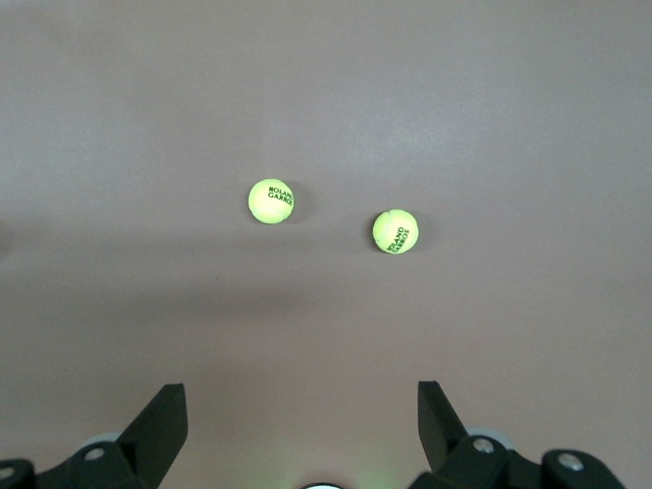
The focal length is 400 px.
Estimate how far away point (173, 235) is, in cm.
64.9
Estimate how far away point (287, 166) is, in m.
0.629
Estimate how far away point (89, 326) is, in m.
0.676
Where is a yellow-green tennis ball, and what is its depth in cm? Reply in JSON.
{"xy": [270, 196], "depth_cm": 57.6}
